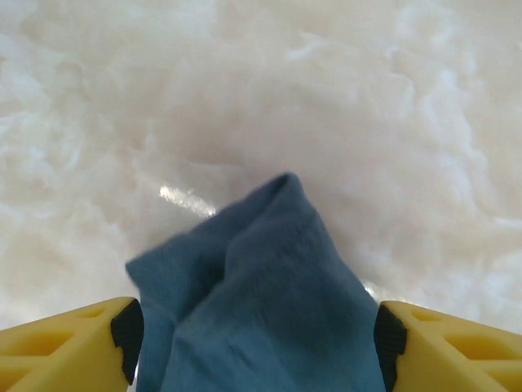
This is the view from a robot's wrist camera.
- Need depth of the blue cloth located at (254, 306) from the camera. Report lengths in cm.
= 11.1
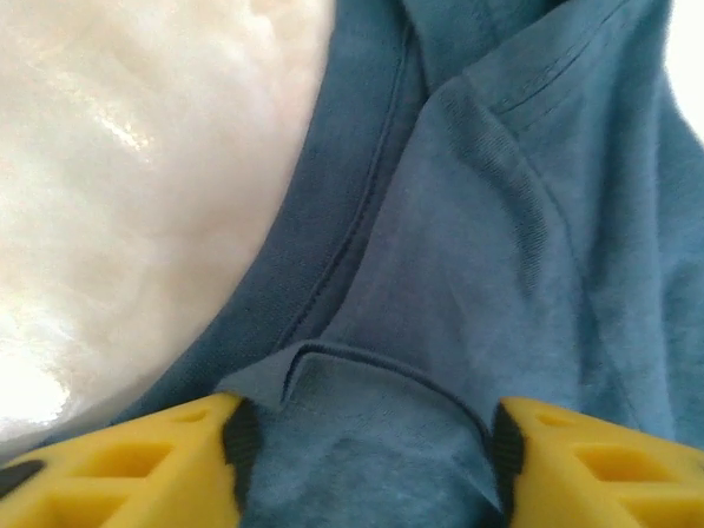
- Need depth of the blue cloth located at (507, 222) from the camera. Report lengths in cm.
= 10.8
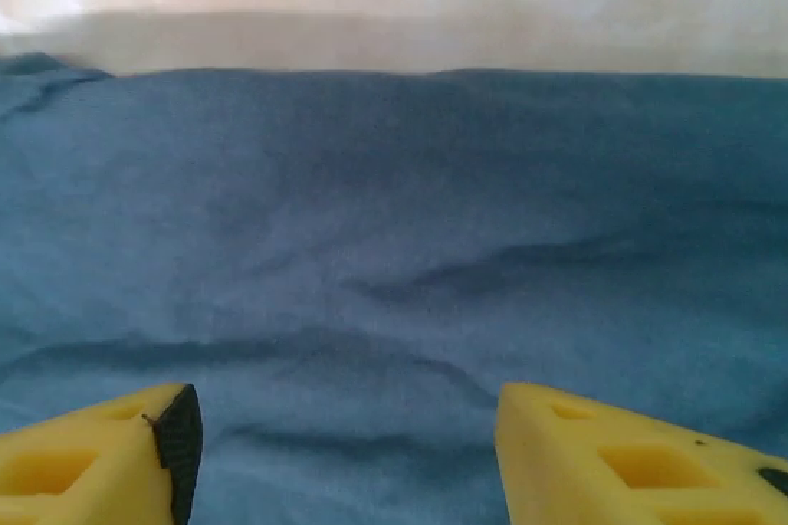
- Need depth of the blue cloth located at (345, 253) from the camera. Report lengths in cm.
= 15.1
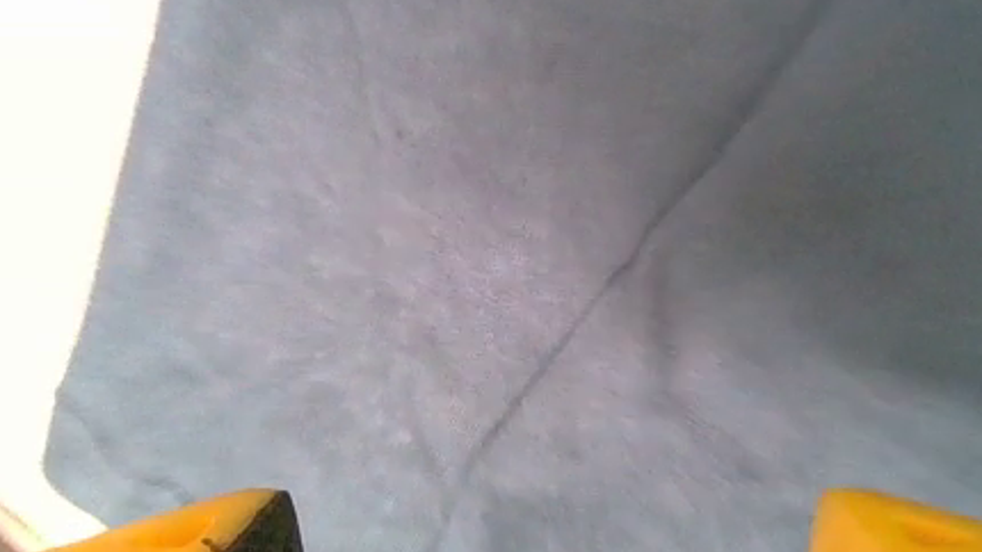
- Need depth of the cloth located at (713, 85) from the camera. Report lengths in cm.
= 11.8
